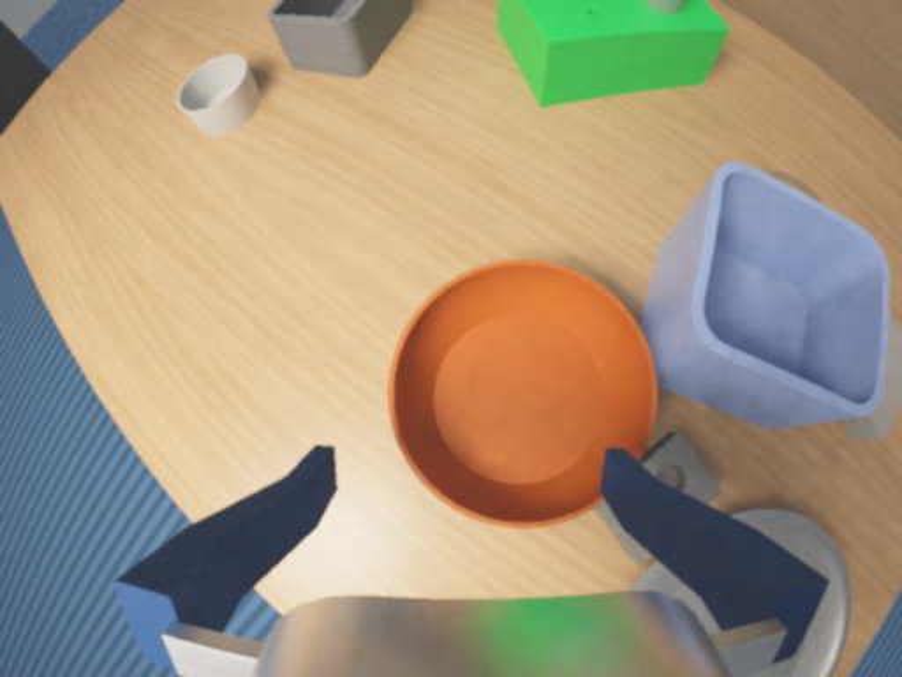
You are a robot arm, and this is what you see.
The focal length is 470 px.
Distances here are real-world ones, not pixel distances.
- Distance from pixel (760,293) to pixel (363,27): 13.1 inches
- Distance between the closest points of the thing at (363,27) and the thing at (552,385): 8.1 inches
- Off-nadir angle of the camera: 14°
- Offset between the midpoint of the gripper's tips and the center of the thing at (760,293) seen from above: 7.1 inches
